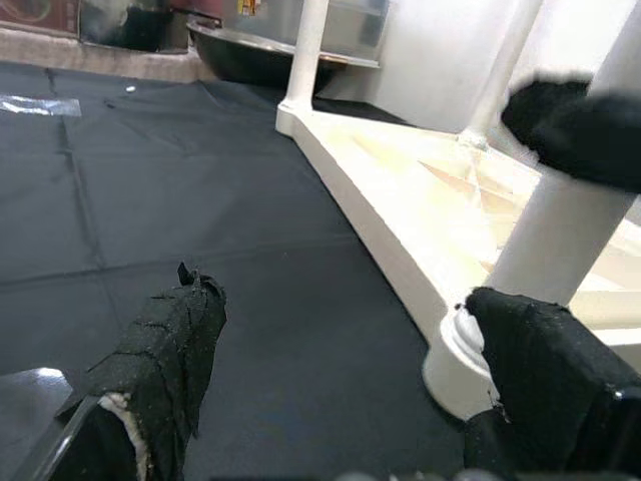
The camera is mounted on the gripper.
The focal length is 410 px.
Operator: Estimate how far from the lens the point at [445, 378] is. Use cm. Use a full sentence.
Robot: The point at [445, 378] is at a depth of 19.5 cm.
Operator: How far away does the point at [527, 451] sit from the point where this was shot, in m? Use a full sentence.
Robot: The point at [527, 451] is at a depth of 0.080 m.
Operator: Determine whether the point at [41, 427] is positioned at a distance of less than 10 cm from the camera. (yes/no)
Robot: no
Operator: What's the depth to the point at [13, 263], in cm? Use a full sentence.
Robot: Measured from the camera, the point at [13, 263] is 21.7 cm away.
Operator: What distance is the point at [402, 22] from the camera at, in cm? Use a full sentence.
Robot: In camera coordinates, the point at [402, 22] has a depth of 81.1 cm.
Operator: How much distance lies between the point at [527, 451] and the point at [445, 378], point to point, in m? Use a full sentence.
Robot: A straight line from the point at [527, 451] to the point at [445, 378] would be 0.120 m long.
